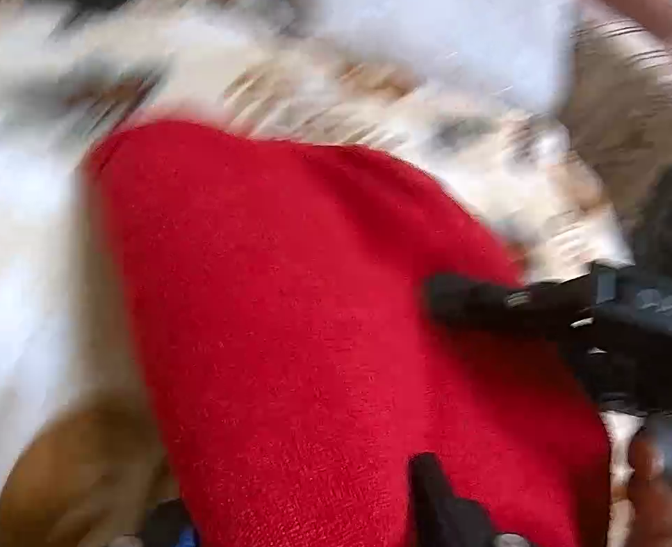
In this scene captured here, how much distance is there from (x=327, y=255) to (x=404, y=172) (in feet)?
0.269

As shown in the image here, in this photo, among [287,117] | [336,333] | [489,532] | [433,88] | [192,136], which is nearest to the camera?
[489,532]

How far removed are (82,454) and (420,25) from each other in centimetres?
52.6

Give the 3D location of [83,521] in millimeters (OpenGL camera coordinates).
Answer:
(-88, -82, -110)

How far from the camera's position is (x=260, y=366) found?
0.354 feet

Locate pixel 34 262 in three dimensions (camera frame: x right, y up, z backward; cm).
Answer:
(-13.5, 1.1, -15.9)

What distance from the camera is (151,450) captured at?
0.456 feet

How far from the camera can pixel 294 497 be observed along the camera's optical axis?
0.286 feet

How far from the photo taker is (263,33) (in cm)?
40.5

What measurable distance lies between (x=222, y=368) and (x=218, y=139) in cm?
12.1

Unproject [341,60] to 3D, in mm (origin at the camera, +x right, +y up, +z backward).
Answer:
(9, 239, -433)

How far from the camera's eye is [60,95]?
230 millimetres

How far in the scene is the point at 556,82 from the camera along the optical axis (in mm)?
650

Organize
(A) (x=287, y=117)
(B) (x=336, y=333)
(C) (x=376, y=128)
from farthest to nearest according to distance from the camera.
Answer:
1. (C) (x=376, y=128)
2. (A) (x=287, y=117)
3. (B) (x=336, y=333)

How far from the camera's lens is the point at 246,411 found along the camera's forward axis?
100 mm

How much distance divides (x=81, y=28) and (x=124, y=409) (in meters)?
0.349

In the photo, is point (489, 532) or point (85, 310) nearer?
point (489, 532)

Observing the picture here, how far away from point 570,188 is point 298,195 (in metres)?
0.556

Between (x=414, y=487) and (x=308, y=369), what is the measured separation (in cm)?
4.2

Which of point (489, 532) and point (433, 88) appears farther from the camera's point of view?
point (433, 88)

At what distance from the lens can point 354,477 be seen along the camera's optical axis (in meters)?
0.095

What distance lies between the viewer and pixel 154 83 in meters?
0.281

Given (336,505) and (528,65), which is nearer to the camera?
(336,505)
